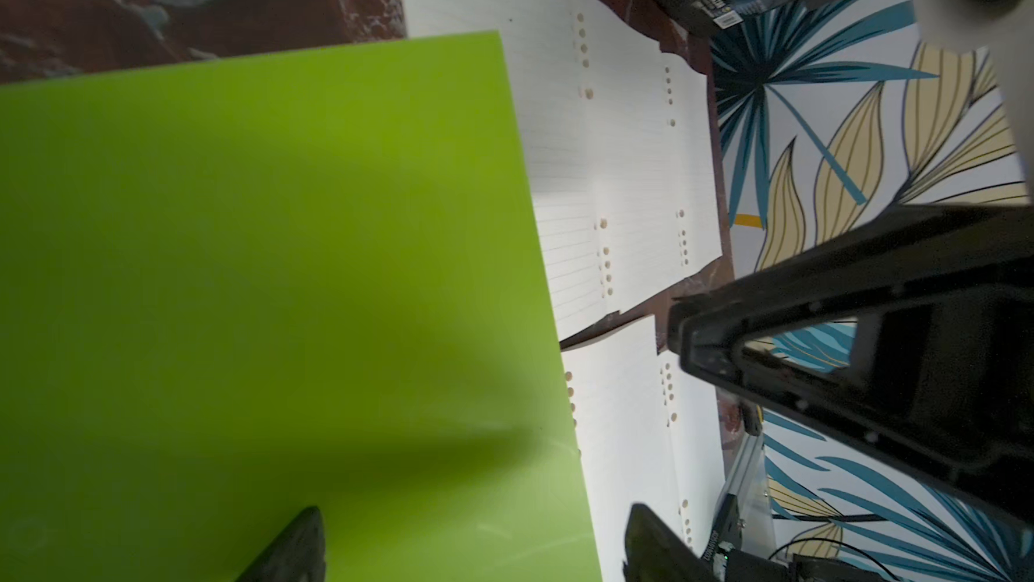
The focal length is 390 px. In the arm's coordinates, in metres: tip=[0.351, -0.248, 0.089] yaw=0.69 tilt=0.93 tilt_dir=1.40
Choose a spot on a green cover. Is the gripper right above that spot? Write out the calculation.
Green cover: at (236, 313)
Where the gripper would land: (337, 456)
Error right in the picture: about -0.043 m
Error up in the picture: about 0.047 m
Picture right, in the arm's axes = (cos(yaw), sin(yaw)) = (cos(0.69), sin(0.69)) = (0.771, 0.637)
Picture up, in the arm's axes = (-sin(yaw), cos(yaw)) = (-0.637, 0.771)
Move = error right * picture right + error up * picture up = -0.043 * (0.771, 0.637) + 0.047 * (-0.637, 0.771) = (-0.063, 0.009) m
New position = tip + move = (0.351, -0.248) + (-0.063, 0.009) = (0.288, -0.239) m
Distance to move = sqrt((-0.063)^2 + 0.009^2) = 0.064 m
Lined up (within 0.02 m)? 0.064 >= 0.02, so no
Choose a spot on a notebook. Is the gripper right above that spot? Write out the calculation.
Notebook: at (609, 98)
Where the gripper would land: (337, 456)
Error right in the picture: about 0.209 m
Error up in the picture: about 0.210 m
Picture right, in the arm's axes = (cos(yaw), sin(yaw)) = (cos(0.69), sin(0.69)) = (0.771, 0.637)
Picture up, in the arm's axes = (-sin(yaw), cos(yaw)) = (-0.637, 0.771)
Move = error right * picture right + error up * picture up = 0.209 * (0.771, 0.637) + 0.210 * (-0.637, 0.771) = (0.027, 0.295) m
New position = tip + move = (0.351, -0.248) + (0.027, 0.295) = (0.378, 0.047) m
Distance to move = sqrt(0.027^2 + 0.295^2) = 0.296 m
Lined up (within 0.02 m)? 0.296 >= 0.02, so no
